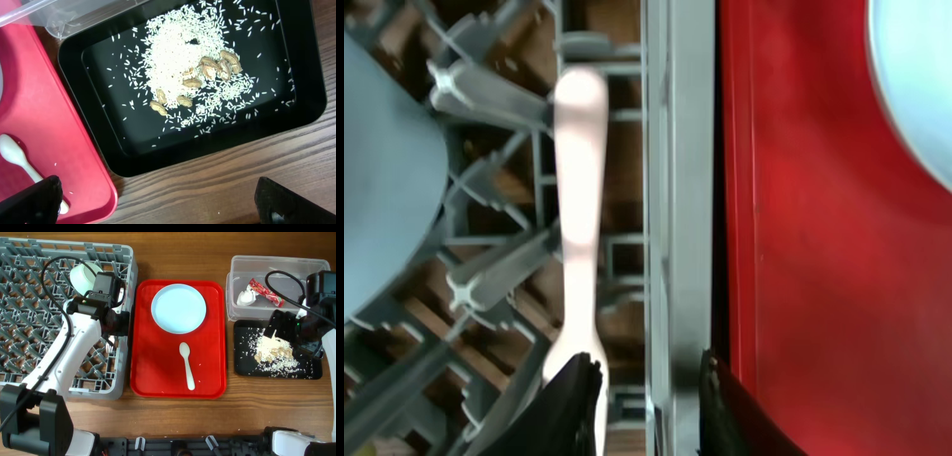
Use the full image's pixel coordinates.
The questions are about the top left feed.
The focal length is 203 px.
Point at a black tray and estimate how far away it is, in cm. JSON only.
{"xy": [285, 87], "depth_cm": 25.6}
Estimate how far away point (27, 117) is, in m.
0.294
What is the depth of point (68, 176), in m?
0.316
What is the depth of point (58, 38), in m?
0.263
